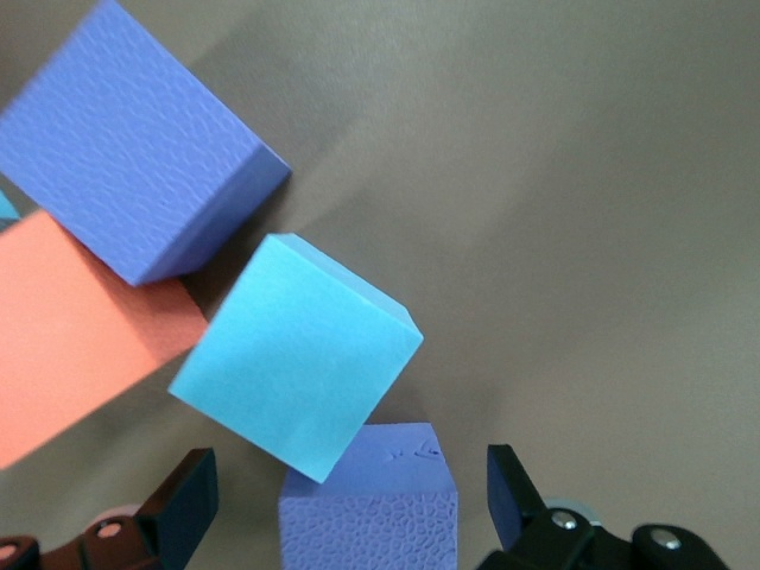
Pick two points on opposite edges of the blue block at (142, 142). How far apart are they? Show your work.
Actual span ≈ 6.0 cm
Edges: (64, 226), (199, 82)
Apparent span = √((199 - 64)² + (226 - 82)²) = 197 px
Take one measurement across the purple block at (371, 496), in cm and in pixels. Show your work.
Actual span ≈ 5.7 cm
Edges: (280, 496), (456, 496)
Apparent span = 456 - 280 = 176 px
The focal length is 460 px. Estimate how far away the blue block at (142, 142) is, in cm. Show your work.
Distance from the camera = focal length · actual span / apparent span = 460 · 6.0 / 197 = 14.0 cm
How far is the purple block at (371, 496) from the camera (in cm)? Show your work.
Distance from the camera = focal length · actual span / apparent span = 460 · 5.7 / 176 = 14.9 cm
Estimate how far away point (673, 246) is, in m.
0.208
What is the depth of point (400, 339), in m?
0.146
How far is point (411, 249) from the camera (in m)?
0.202
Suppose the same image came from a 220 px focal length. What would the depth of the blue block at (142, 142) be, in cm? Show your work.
Distance from the camera = focal length · actual span / apparent span = 220 · 6.0 / 197 = 6.7 cm
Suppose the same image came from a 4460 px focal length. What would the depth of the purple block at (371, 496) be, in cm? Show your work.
Distance from the camera = focal length · actual span / apparent span = 4460 · 5.7 / 176 = 144.4 cm
